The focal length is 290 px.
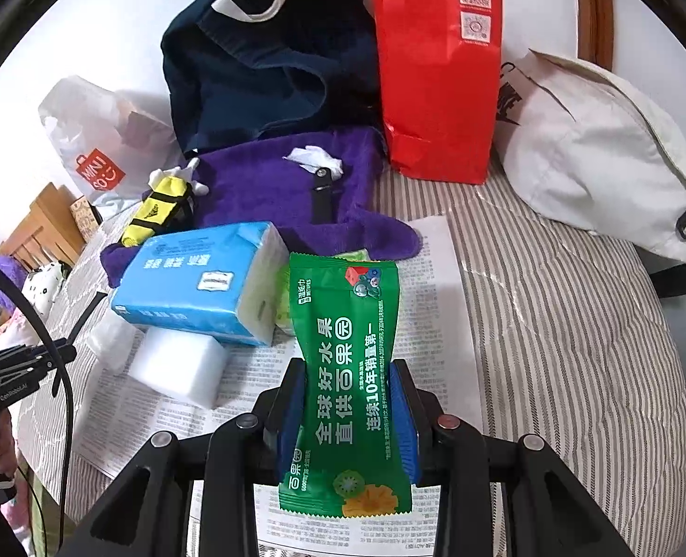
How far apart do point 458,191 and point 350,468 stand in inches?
11.45

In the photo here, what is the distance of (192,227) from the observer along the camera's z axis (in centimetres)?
33.0

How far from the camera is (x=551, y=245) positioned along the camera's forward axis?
0.225m

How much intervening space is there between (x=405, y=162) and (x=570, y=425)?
29.2 centimetres

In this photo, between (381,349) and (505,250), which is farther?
(505,250)

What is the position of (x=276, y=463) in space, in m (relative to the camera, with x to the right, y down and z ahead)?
(-0.018, 0.048, 0.063)

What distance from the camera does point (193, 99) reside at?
0.398m

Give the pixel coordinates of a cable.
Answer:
(68, 396)

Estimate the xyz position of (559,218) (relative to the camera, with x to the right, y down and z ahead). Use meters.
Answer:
(0.226, -0.067, 0.235)

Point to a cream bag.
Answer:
[599,148]

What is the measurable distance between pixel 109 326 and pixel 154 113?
47.5 centimetres

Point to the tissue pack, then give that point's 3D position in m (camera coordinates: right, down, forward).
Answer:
[197, 283], at (-0.104, 0.003, 0.187)

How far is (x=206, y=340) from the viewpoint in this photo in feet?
0.621

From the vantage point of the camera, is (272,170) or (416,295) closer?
(416,295)

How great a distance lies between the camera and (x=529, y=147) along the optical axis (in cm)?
22.8

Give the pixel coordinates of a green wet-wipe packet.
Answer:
(346, 373)

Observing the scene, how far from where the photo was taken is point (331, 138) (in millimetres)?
355

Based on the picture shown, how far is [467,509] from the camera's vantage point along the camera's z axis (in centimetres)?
4.2

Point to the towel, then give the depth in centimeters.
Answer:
[272,194], 33.7 centimeters

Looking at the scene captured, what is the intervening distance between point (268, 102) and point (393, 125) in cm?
25.8

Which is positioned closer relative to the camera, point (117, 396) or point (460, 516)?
point (460, 516)

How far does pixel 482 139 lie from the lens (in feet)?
0.817

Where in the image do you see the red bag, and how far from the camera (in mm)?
(435, 78), 211 mm
